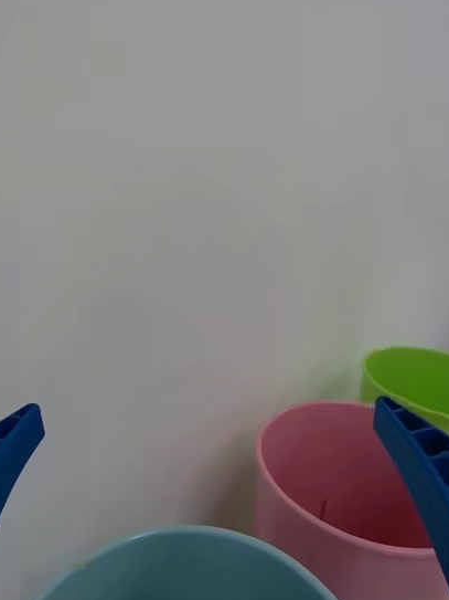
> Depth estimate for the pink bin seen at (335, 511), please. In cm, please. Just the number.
42.4
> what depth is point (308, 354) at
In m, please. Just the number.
0.449
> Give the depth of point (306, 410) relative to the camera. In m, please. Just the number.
0.396
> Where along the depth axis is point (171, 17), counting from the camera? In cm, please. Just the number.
25.0
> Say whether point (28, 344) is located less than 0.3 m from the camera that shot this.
Yes.
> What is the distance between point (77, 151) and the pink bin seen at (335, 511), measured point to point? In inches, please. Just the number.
15.4
